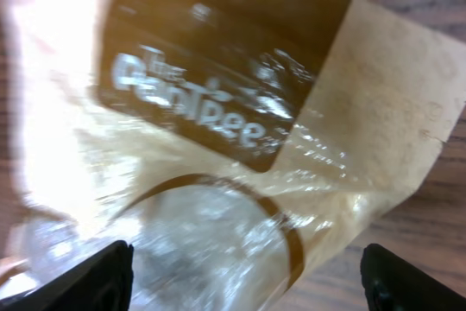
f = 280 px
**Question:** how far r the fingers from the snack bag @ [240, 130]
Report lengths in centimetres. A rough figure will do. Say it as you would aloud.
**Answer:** Four centimetres.

